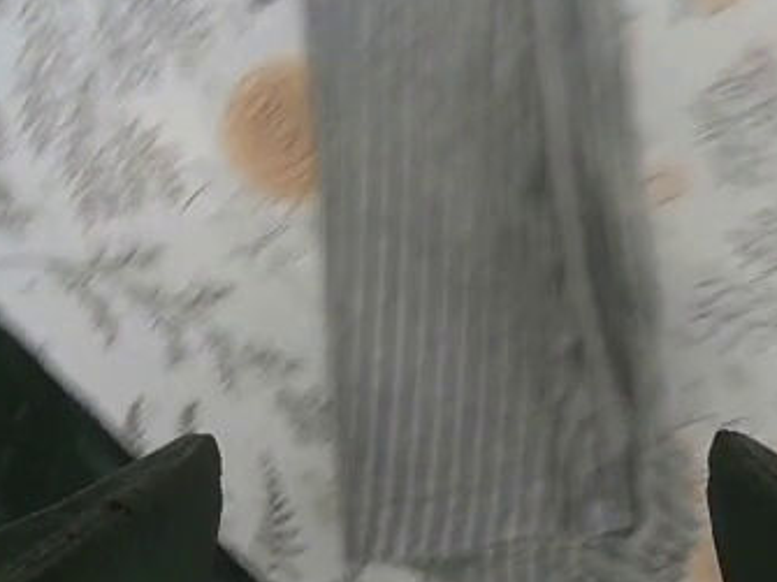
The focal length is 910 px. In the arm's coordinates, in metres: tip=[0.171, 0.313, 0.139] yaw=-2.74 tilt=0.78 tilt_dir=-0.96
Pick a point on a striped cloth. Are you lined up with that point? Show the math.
Striped cloth: pixel (509, 467)
Where the gripper would land if lowered straight down: (552, 359)
Offset right in the image ≈ -0.014 m
Offset up in the image ≈ -0.034 m
Image right, in the arm's axes = (cos(yaw), sin(yaw)) = (cos(-2.74), sin(-2.74)) = (-0.920, -0.391)
Image up, in the arm's axes = (-sin(yaw), cos(yaw)) = (0.391, -0.920)
Move = offset right × image right + offset up × image up = -0.014 × (-0.920, -0.391) + (-0.034) × (0.391, -0.920) = (0.000, 0.037) m
Target = tip + move = (0.171, 0.313) + (0.000, 0.037) = (0.171, 0.350) m
Length of the move = √(0.000² + 0.037²) = 0.037 m
Lined up (within 0.02 m)? 0.037 ≥ 0.02, so no
